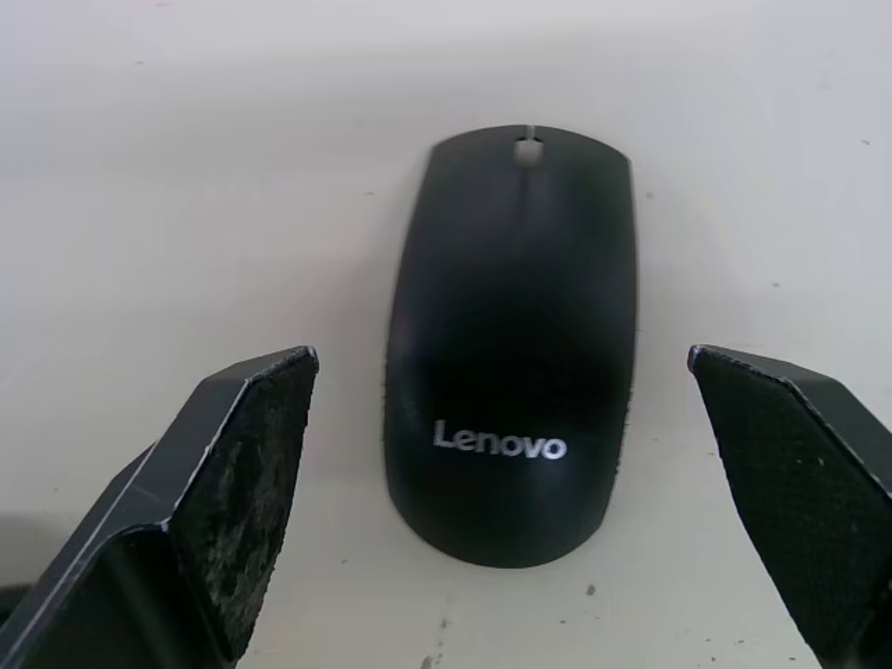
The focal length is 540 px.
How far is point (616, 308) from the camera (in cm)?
11.7
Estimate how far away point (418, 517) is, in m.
0.115
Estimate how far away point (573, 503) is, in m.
0.111
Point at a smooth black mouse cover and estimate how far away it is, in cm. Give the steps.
Position in the image: (512, 342)
Opposite edges: (495, 564), (524, 169)
Size in the image = sqrt((524 - 495)**2 + (564 - 169)**2) = 396 px
True size ~ 9.0 cm
Depth = focal length * true size / size in the image = 540 * 9.0 / 396 = 12.3 cm
